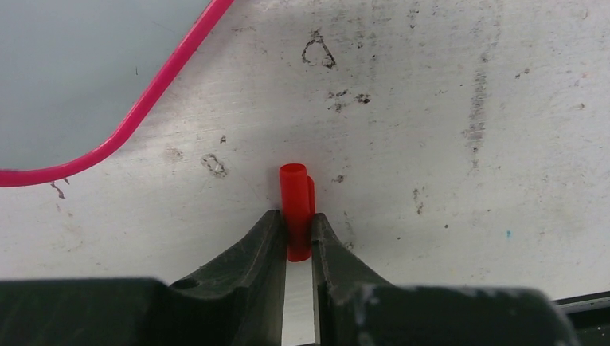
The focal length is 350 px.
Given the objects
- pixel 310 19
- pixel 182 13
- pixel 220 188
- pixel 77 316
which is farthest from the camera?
pixel 220 188

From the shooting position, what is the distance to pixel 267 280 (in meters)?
0.086

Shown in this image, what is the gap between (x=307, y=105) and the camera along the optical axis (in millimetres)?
134

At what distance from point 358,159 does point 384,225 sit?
3.6cm

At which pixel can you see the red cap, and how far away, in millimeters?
[295,204], 139 millimeters

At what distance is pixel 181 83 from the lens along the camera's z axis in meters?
0.126

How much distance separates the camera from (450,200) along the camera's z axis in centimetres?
15.7

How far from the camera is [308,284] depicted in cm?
16.8

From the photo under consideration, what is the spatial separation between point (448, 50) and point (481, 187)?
65 millimetres

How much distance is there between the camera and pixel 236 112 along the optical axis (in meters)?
0.133

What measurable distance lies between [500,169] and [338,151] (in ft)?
0.248

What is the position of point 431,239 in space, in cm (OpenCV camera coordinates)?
(6.1, 3.2, 16.5)

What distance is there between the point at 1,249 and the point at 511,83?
223mm

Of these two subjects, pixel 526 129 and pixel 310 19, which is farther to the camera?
pixel 526 129

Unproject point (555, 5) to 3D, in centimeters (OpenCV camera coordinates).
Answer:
(9.5, -6.3, 12.9)

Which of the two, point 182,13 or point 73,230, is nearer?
point 182,13

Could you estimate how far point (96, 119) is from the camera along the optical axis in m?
0.101

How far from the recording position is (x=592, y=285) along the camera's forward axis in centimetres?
18.9
